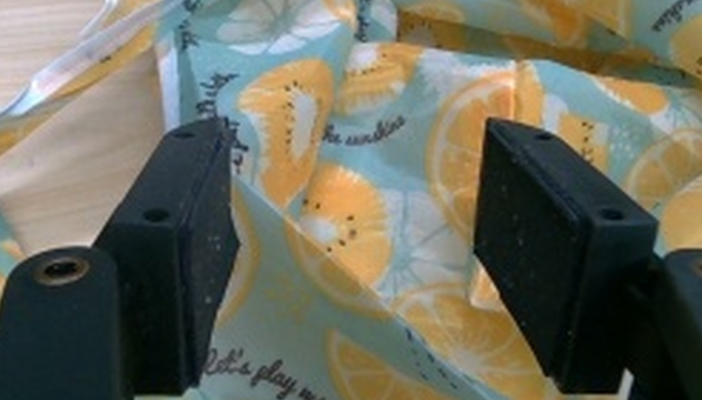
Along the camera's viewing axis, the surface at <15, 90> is 226 millimetres out.
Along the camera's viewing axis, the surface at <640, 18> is 201 millimetres out.
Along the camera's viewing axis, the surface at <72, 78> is 171 millimetres out.
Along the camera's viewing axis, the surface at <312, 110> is 166 millimetres out.
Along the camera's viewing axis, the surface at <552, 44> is 227 millimetres out.
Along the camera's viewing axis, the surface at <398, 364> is 130 millimetres out.
